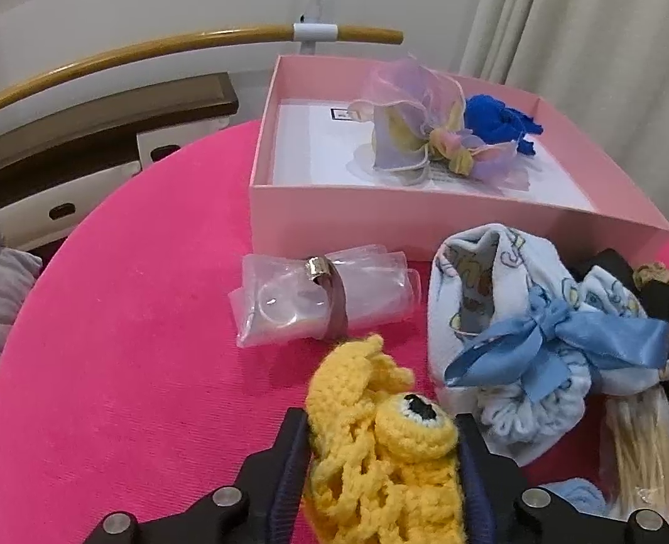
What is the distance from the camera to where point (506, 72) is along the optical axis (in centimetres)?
144.5

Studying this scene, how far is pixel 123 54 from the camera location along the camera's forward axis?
955mm

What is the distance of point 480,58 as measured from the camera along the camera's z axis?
1.58 m

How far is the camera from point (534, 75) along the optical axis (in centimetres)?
129.6

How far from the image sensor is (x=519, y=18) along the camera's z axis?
1251mm

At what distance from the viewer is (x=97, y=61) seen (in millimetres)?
931

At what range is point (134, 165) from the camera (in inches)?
49.21

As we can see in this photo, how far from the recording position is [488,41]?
150.5 centimetres

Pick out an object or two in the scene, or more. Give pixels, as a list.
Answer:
- pink tabletop [137,362]
- yellow crochet toy [396,475]
- pink box [440,205]
